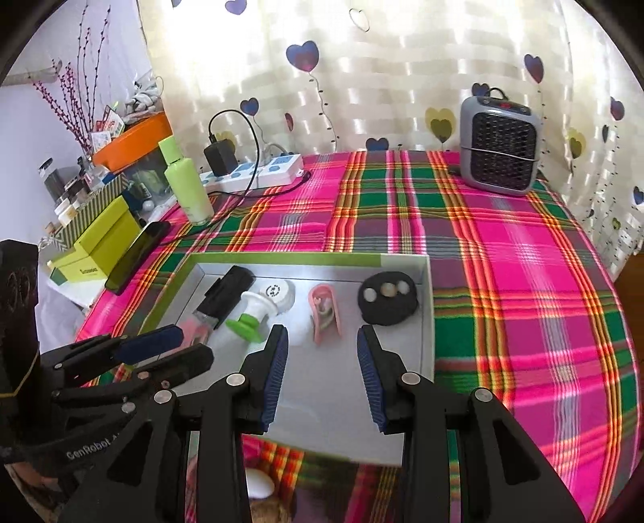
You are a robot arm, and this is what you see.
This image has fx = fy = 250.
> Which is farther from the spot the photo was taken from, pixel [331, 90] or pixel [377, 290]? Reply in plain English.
I'd go with pixel [331, 90].
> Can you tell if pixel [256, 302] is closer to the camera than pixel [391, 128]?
Yes
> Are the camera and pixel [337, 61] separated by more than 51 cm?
No
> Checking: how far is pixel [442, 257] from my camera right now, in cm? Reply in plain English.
The camera is 21.7 cm from pixel [442, 257].
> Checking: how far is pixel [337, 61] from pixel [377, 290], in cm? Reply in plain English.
The distance is about 41.0 cm.
